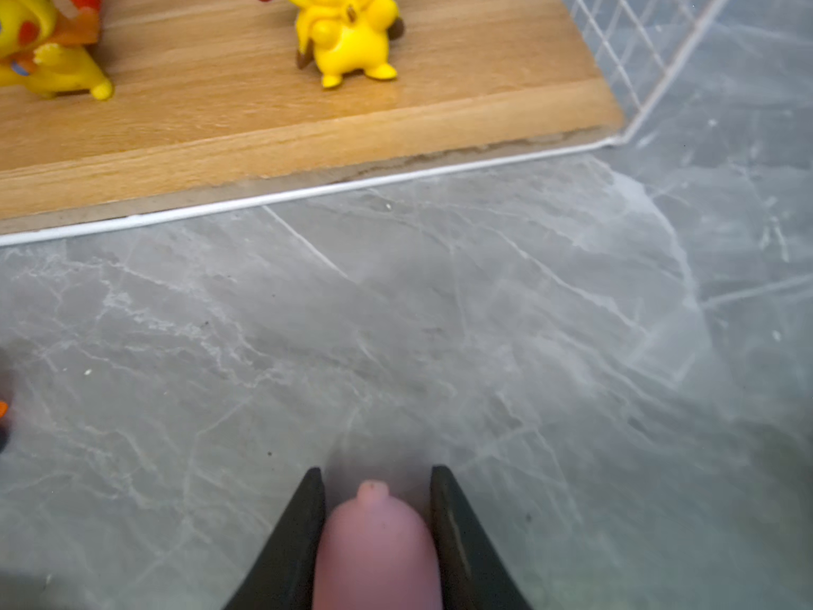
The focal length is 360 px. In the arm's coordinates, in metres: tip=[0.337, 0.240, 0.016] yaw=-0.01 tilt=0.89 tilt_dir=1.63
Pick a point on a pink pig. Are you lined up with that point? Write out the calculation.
Pink pig: pixel (374, 547)
Spot straight below the gripper: (373, 485)
Error right in the picture ≈ 0.001 m
Error up in the picture ≈ -0.011 m
Picture right, in the arm's axes = (cos(yaw), sin(yaw)) = (cos(-0.01), sin(-0.01)) = (1.000, -0.010)
Picture up, in the arm's axes = (-sin(yaw), cos(yaw)) = (0.010, 1.000)
Move = error right × picture right + error up × picture up = 0.001 × (1.000, -0.010) + (-0.011) × (0.010, 1.000) = (0.001, -0.011) m
Goal = tip + move = (0.337, 0.240) + (0.001, -0.011) = (0.338, 0.229) m
Length of the move = √(0.001² + (-0.011)²) = 0.011 m
Lined up (within 0.02 m)? 0.011 < 0.02, so yes
